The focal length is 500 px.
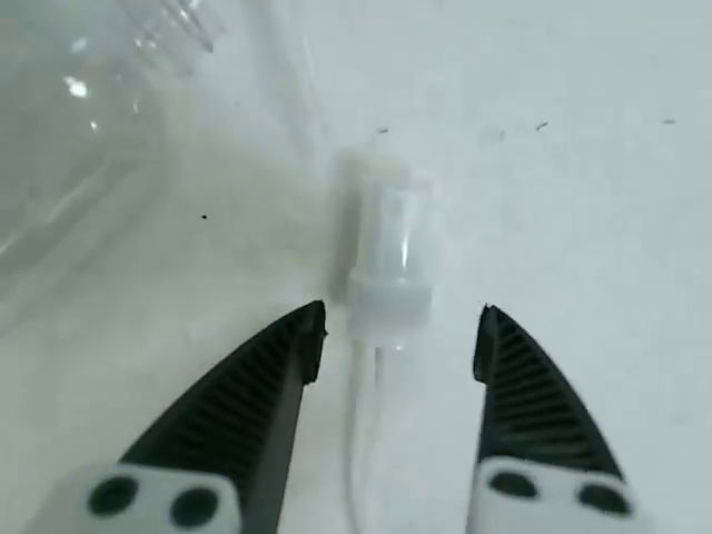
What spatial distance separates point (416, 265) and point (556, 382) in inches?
2.10

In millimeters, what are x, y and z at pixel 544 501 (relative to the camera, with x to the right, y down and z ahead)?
(26, 34, 72)

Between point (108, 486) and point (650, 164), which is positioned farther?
point (650, 164)

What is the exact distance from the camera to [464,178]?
14.2 centimetres

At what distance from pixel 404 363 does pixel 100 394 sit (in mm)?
90

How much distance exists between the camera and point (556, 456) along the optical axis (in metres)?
0.083

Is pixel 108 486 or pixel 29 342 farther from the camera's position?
pixel 29 342

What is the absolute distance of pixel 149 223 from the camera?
0.135m

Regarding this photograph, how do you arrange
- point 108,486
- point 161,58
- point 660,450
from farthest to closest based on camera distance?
1. point 660,450
2. point 161,58
3. point 108,486

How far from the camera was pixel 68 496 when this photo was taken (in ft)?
0.233

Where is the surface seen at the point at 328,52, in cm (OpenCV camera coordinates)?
(-1.0, -5.6, 13.1)

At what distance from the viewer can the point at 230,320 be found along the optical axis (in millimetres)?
145

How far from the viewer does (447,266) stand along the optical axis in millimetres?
147

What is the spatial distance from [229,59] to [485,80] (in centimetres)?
6.7

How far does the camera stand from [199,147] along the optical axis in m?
0.131

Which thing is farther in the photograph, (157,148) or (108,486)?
(157,148)

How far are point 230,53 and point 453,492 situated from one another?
0.150 meters

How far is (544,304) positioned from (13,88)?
0.155 meters

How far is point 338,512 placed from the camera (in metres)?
0.168

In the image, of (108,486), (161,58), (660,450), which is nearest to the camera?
(108,486)

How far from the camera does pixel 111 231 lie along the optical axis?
0.134 meters

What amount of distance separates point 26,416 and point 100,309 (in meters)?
0.042

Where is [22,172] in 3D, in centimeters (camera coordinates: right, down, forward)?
(-8.7, -2.4, 12.7)
